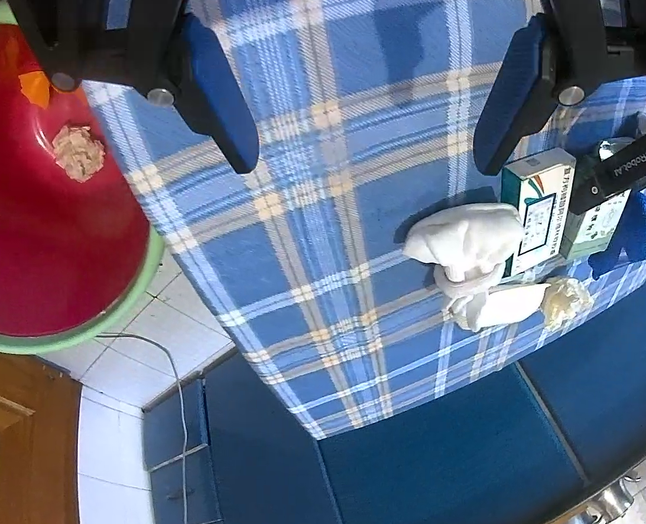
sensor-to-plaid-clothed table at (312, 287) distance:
22 centimeters.
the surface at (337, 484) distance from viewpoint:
67 centimeters.
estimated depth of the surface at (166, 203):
16 centimeters.
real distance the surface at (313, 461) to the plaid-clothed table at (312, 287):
67 centimeters.
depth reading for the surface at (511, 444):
52 centimeters.
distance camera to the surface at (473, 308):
22 centimeters.
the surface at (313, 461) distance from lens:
74 centimeters.
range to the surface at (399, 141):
17 centimeters.
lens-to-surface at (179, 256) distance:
18 centimeters.
